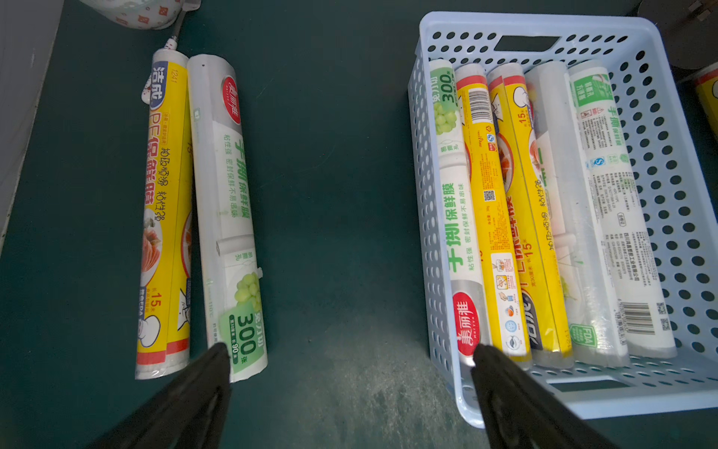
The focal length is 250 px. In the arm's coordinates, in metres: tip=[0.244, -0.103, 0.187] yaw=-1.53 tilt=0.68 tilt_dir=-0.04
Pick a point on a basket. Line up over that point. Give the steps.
Basket: pixel (492, 39)
Going straight down, the gripper lands at: (344, 305)
Offset right in the image ≈ 0.153 m
Offset up in the image ≈ 0.257 m
Image right, in the arm's axes = (cos(yaw), sin(yaw)) = (cos(-1.53), sin(-1.53)) = (0.041, -0.999)
Image up, in the arm's axes = (-sin(yaw), cos(yaw)) = (0.999, 0.041)
Move = offset right × image right + offset up × image up = 0.153 × (0.041, -0.999) + 0.257 × (0.999, 0.041) = (0.263, -0.142) m
Goal = tip + move = (0.244, -0.103) + (0.263, -0.142) = (0.507, -0.245) m
Distance to move = √(0.263² + (-0.142)²) = 0.299 m
Already lined up (within 0.02 m)? 0.299 ≥ 0.02, so no
